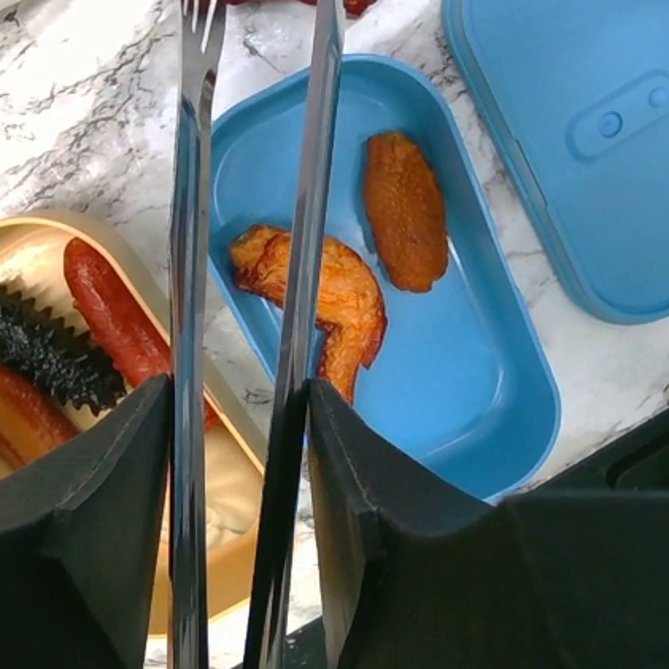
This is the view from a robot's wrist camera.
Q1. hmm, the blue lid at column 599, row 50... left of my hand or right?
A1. right

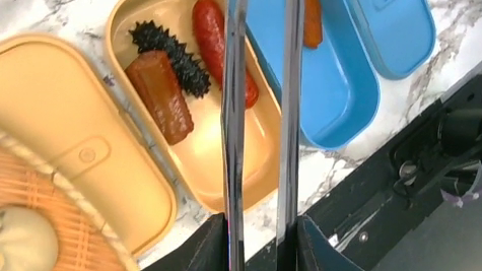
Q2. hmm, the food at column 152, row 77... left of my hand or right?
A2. left

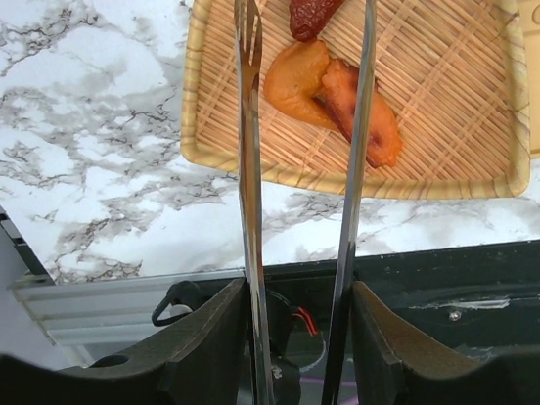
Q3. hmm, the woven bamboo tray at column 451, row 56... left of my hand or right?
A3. right

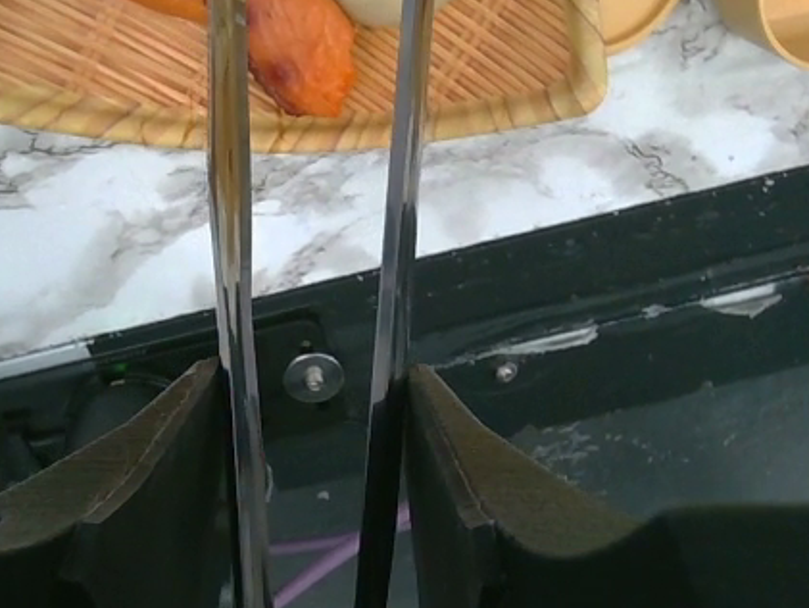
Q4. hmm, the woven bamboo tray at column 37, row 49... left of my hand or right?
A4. left

